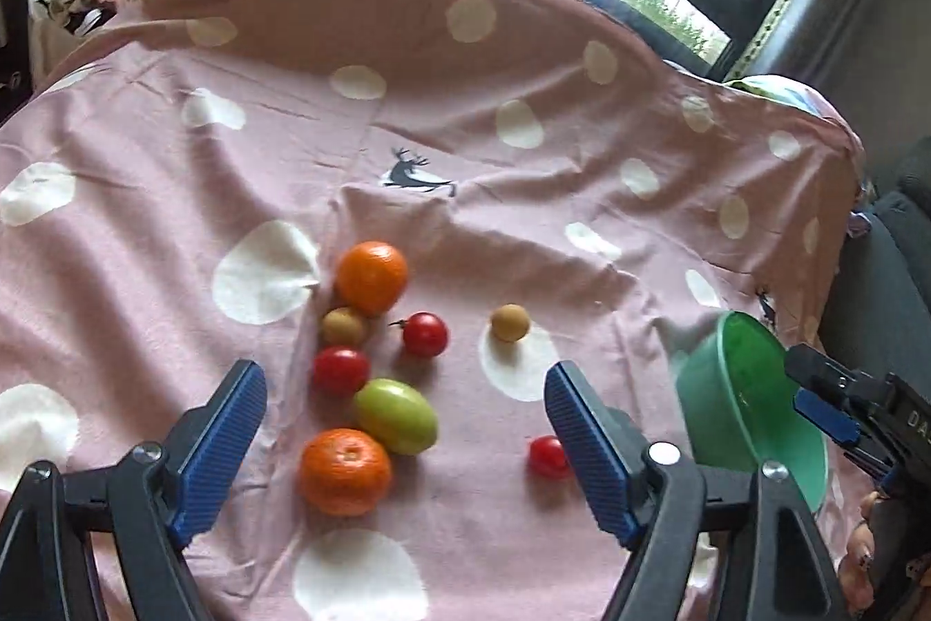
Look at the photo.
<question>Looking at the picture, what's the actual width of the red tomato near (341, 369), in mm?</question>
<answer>30 millimeters</answer>
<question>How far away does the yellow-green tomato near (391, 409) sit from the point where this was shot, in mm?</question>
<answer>199 millimeters</answer>
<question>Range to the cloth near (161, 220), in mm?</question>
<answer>246 millimeters</answer>
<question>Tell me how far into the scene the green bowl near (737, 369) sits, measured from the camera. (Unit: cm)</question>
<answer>33.1 centimeters</answer>
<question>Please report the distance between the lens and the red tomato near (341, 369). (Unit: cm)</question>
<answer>21.5 centimeters</answer>
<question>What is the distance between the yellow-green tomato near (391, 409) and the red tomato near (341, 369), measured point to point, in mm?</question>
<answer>35 millimeters</answer>
